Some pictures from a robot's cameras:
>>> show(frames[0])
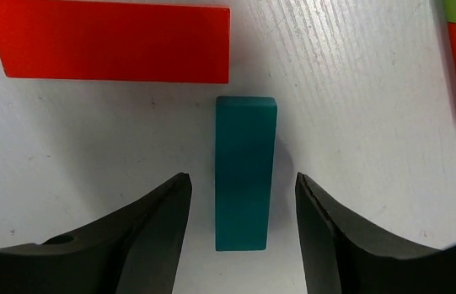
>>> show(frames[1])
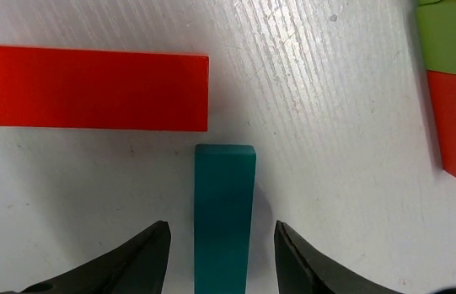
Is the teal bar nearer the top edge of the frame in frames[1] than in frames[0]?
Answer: No.
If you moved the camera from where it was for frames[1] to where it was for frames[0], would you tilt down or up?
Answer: Down.
